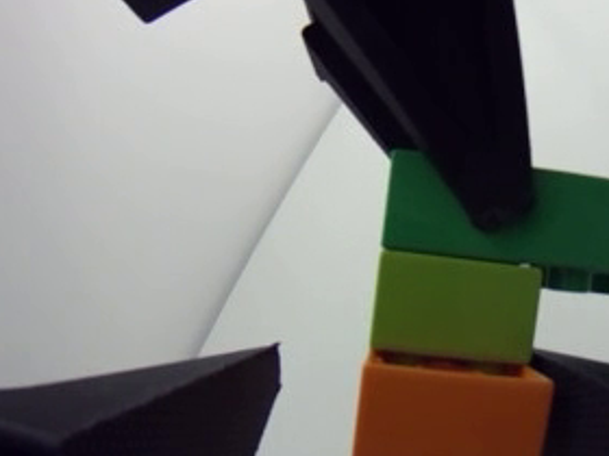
The extra depth of the surface at x=98, y=200 over the surface at x=516, y=146 is 23 inches.
As far as I can tell, the surface at x=312, y=200 is 27 inches from the camera.
Between the surface at x=479, y=454 and the surface at x=59, y=133, the more distant from the lens is the surface at x=59, y=133.
The image puts the surface at x=355, y=85 at a depth of 5 inches.
